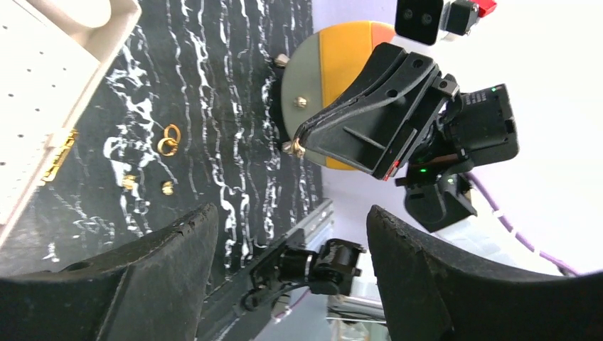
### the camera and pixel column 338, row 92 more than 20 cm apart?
Yep

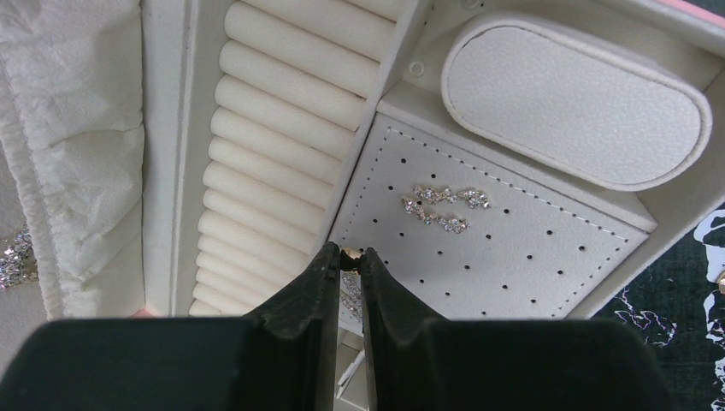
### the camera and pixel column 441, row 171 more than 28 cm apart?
Nope

